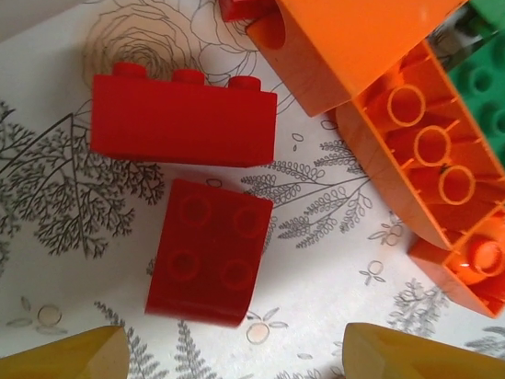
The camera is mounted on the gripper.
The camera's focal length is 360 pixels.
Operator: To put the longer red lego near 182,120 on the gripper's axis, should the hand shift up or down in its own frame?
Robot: It's up.
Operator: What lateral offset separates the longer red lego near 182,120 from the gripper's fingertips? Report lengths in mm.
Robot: About 14 millimeters to the left.
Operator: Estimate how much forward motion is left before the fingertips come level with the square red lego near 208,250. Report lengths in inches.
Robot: The square red lego near 208,250: 0.8 inches.
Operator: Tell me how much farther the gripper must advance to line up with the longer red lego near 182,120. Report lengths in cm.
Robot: Around 2.4 centimeters forward.
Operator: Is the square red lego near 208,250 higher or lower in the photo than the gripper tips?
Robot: In the photo, the square red lego near 208,250 appears higher than the gripper tips.
